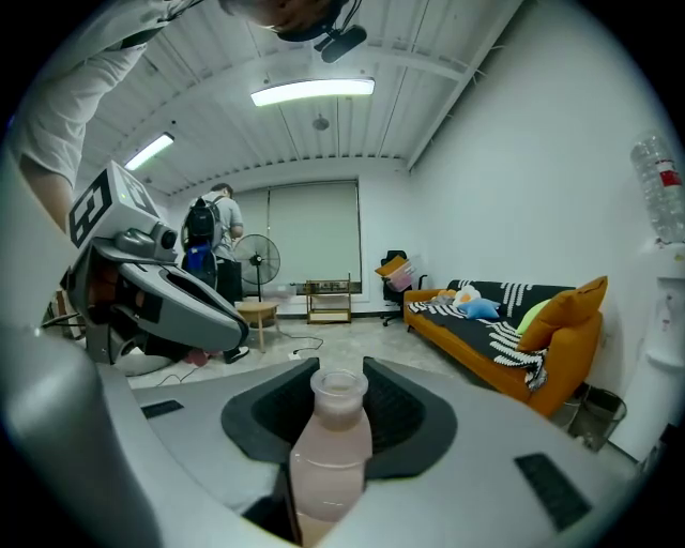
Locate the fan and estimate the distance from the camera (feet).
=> x=258, y=260, 8 feet
